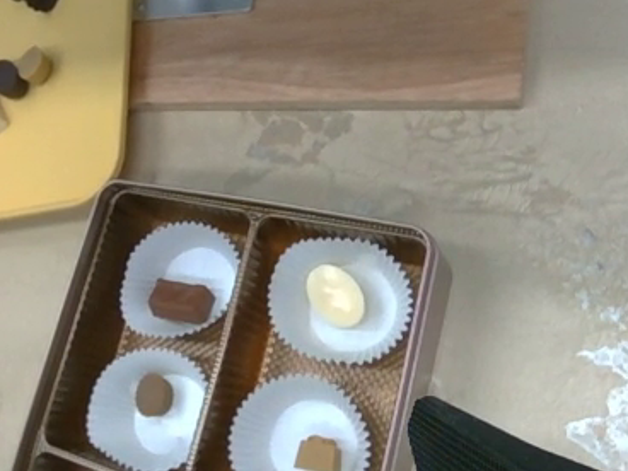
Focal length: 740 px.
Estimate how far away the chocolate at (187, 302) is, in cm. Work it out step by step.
Actual span ~ 3.9 cm
Edge pixels: (149, 296), (213, 307)
Span in the image = sqrt((213 - 149)**2 + (307 - 296)**2) = 65 px
Depth = focal length * actual span / span in the image = 740 * 3.9 / 65 = 44.4 cm
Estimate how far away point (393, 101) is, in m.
0.433
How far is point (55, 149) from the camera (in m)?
0.522
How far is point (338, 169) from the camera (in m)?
0.445
